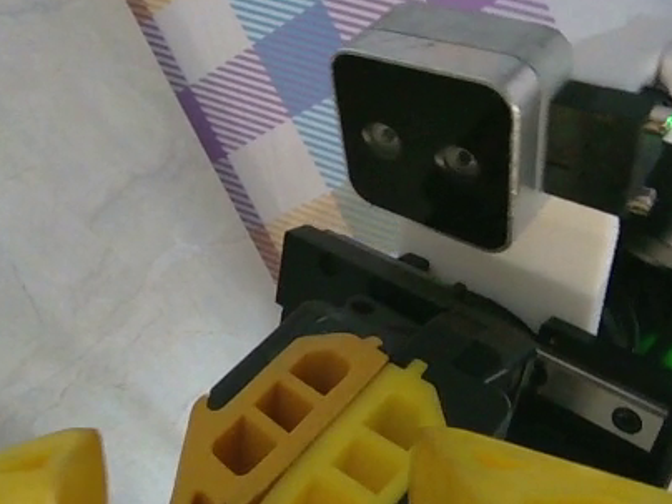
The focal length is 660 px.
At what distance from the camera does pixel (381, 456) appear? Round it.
12 cm.

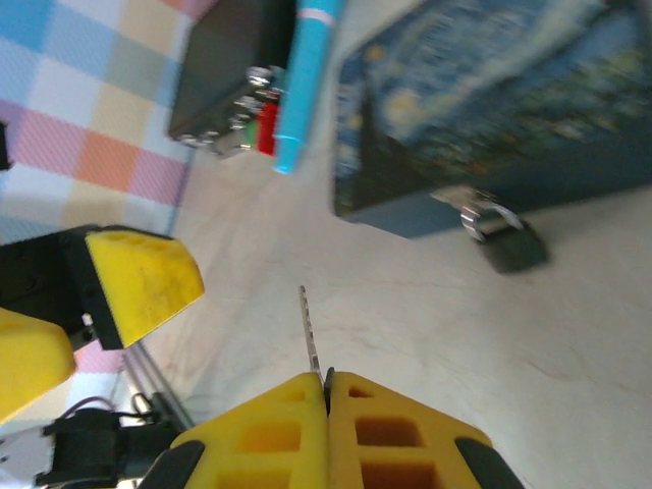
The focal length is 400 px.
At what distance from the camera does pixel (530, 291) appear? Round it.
23 cm.

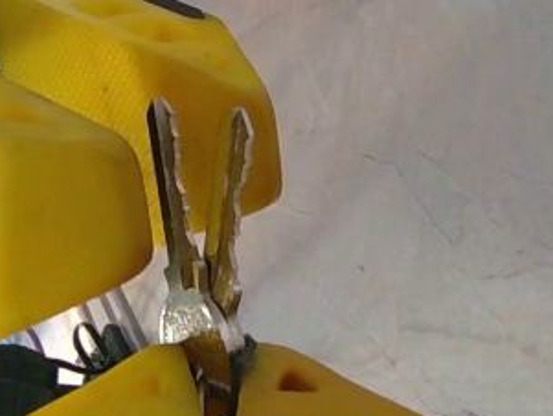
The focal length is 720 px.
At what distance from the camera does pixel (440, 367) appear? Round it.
35 cm.

